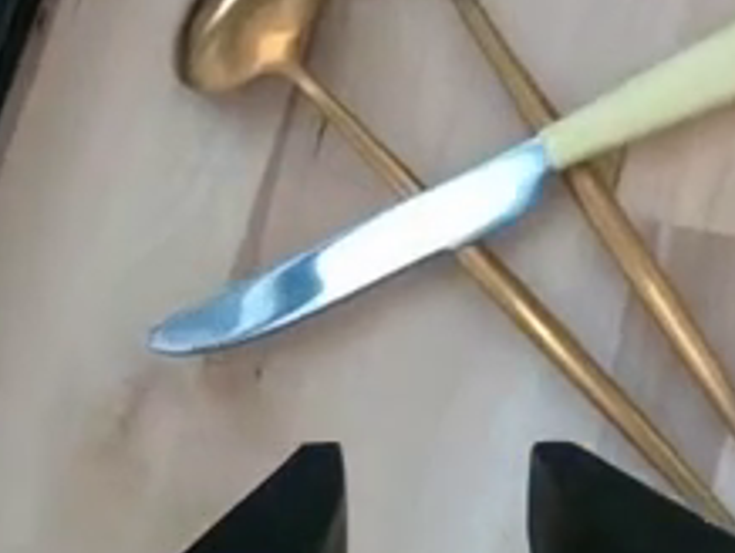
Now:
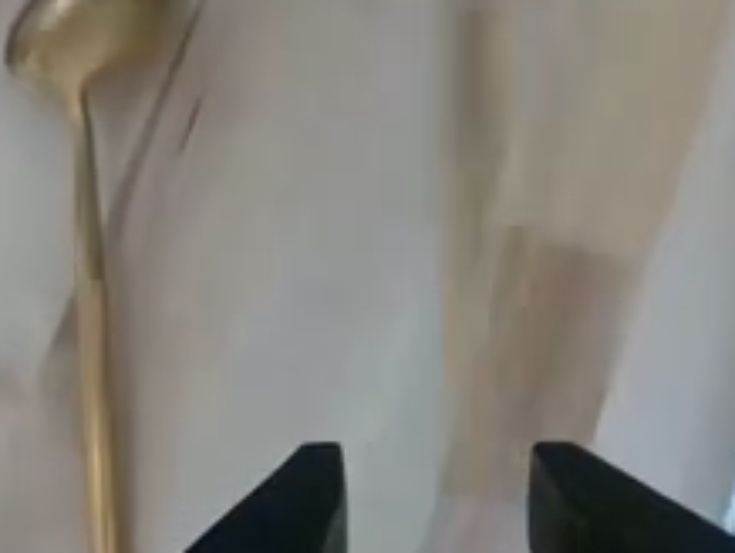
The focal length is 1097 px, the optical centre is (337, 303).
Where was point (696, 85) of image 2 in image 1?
out of view
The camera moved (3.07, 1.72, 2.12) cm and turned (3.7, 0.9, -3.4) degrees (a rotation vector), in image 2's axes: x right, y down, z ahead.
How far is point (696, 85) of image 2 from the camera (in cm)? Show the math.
Same point in image 1: out of view, so can't triangulate
Depth ≈ 23.2 cm
